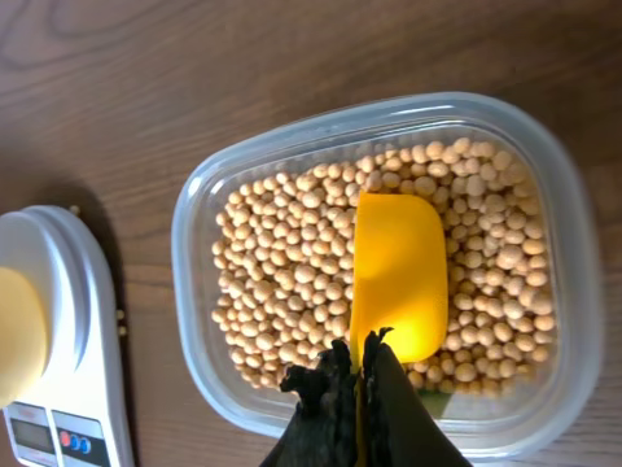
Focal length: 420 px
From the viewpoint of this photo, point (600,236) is 16 cm away.
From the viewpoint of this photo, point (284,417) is 17 cm away.
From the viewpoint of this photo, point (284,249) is 18 cm away.
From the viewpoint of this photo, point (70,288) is 31 cm away.
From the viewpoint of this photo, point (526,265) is 14 cm away.
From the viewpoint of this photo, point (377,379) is 7 cm away.
